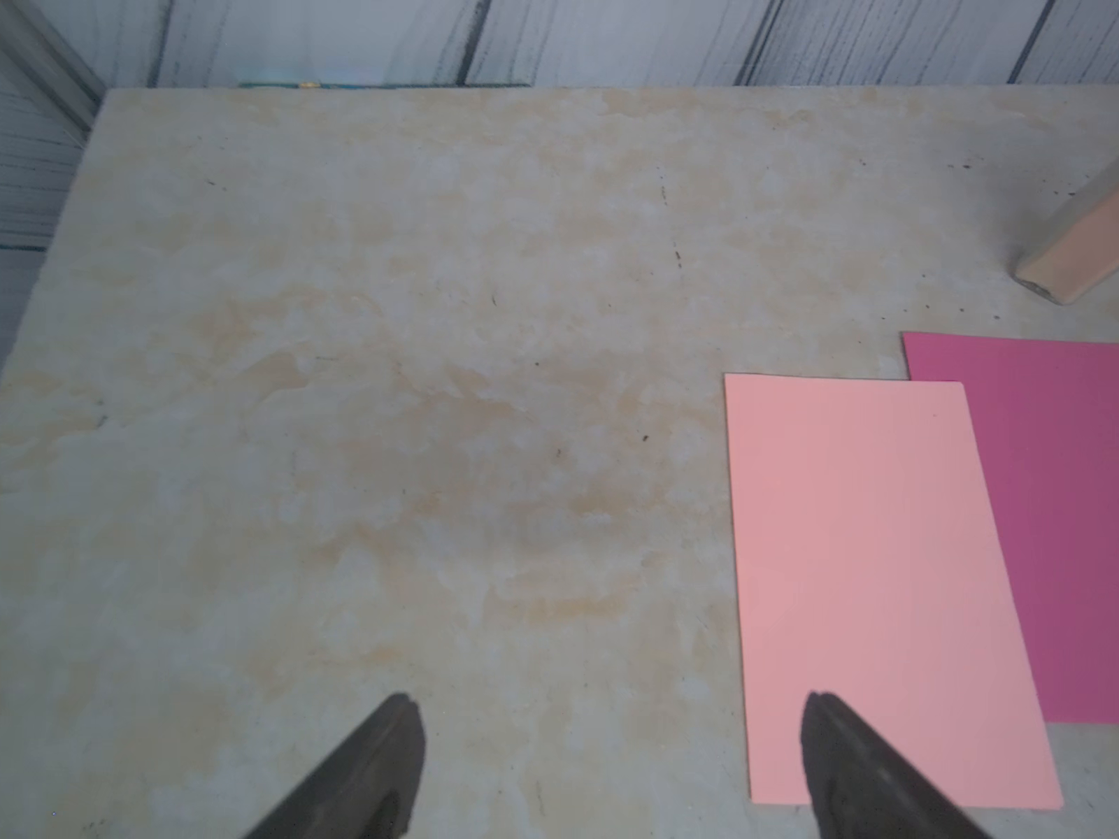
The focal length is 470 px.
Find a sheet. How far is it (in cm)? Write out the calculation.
Position in the image: (874, 596)
Endpoints: (739, 601), (1007, 583)
Size in pixels = √((1007 - 739)² + (601 - 583)²) = 269 px
Physical size ≈ 14.5 cm
Depth = focal length × physical size / size in pixels = 470 × 14.5 / 269 = 25.3 cm
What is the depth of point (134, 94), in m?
0.317
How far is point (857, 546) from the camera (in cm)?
25.2
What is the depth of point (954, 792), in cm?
21.7
